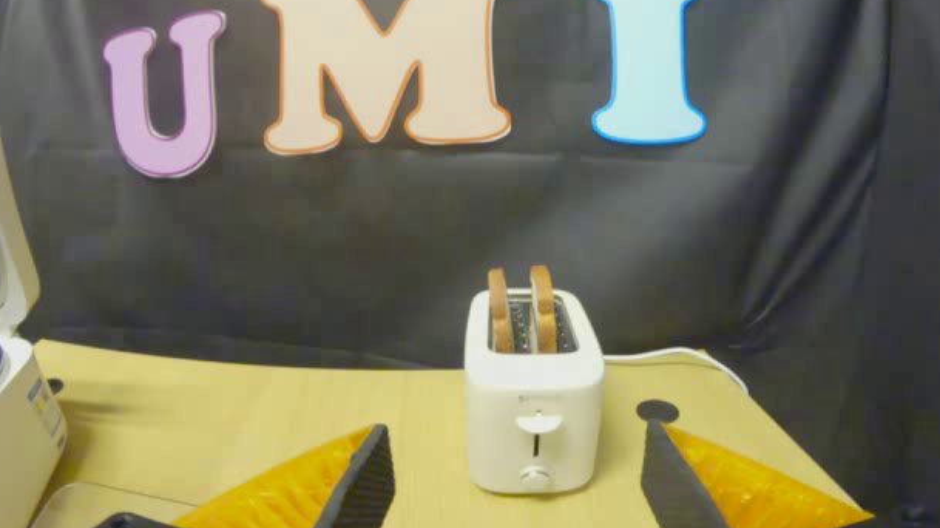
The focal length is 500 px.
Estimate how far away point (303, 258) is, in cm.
71.7
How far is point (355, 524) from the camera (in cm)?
9.6
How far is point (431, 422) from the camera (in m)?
0.534
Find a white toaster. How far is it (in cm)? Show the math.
Pixel: (528, 388)
Opposite edges: (466, 392), (601, 392)
Apparent size = 601 − 466 = 135 px
Actual size ≈ 10.9 cm
Depth = focal length × actual size / apparent size = 500 × 10.9 / 135 = 40.4 cm
